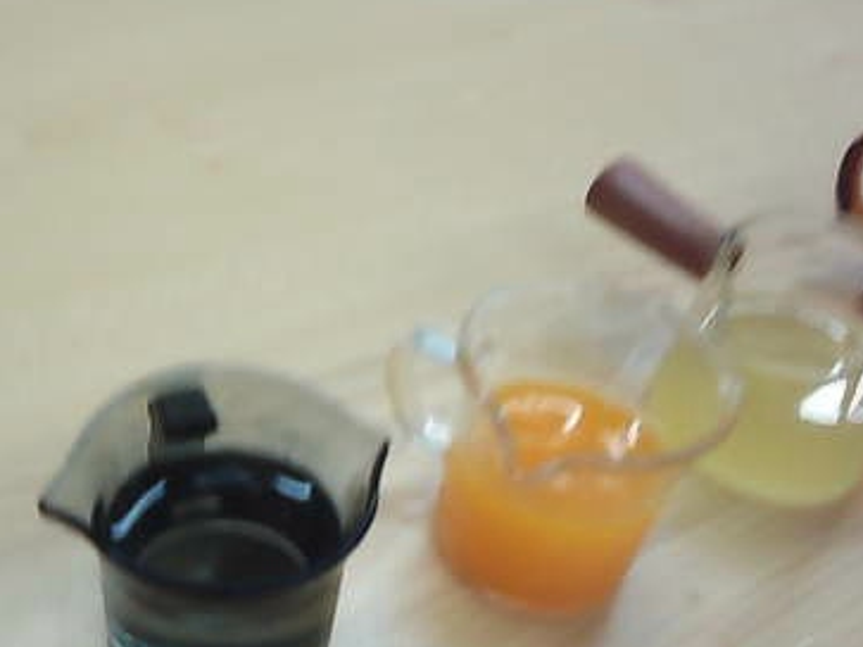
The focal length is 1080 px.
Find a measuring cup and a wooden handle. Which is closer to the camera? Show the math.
Measuring cup: pixel (559, 443), depth ~ 24.2 cm
Wooden handle: pixel (628, 193), depth ~ 30.8 cm
Compare the depths: 24.2 < 30.8
Answer: measuring cup
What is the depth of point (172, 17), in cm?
45.4
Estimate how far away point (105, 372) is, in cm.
30.5
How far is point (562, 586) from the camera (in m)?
0.246
